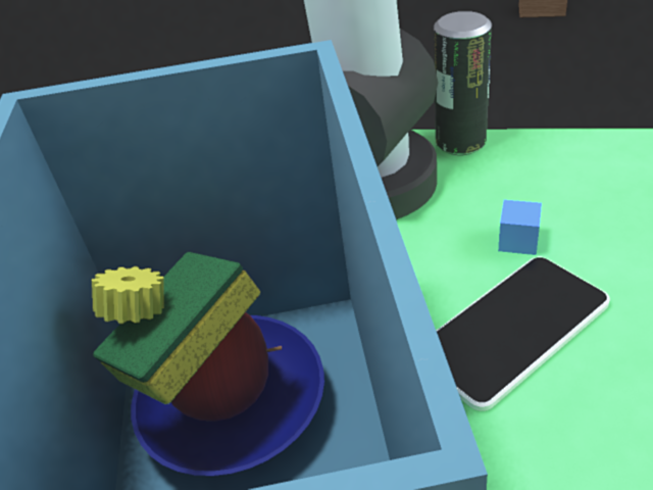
Pixel (59, 434) is at a depth of 0.373 metres.
In the comparison between pixel (160, 292) and the phone located at (516, 329), the closer to the camera is pixel (160, 292).
The sponge located at (180, 327) sits 0.384 metres from the camera.
Between the gear located at (128, 294) and the cube located at (519, 227), the one closer to the camera is the gear.
The camera is separated from pixel (484, 350) by 0.487 metres.
